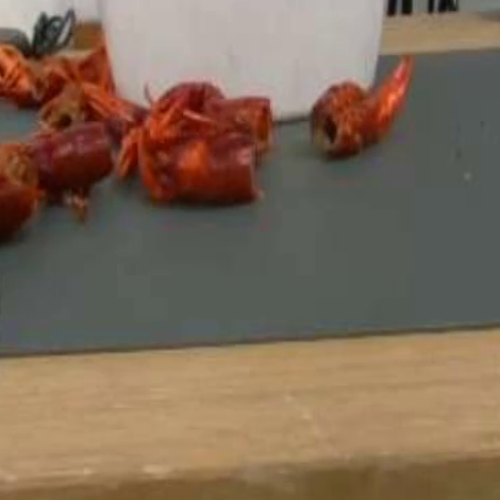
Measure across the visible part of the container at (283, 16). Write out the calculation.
Real size ~ 17.7 cm
Edge pixels: (105, 29), (384, 10)
Apparent size = sqrt((384 - 105)**2 + (29 - 10)**2) = 280 px
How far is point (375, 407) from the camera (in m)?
0.181
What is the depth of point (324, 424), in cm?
17.6
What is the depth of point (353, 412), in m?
0.180
